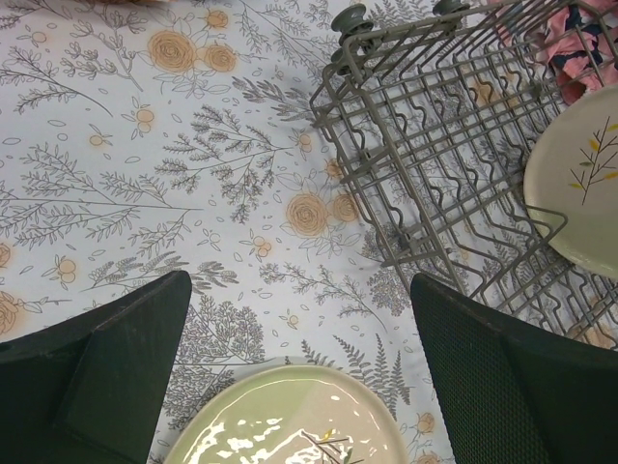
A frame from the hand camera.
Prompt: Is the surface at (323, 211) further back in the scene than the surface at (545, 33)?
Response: No

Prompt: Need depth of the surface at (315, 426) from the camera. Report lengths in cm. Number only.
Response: 30.1

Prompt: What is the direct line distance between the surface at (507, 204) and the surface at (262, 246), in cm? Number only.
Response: 29.5

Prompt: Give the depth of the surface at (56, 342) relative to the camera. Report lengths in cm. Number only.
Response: 7.9

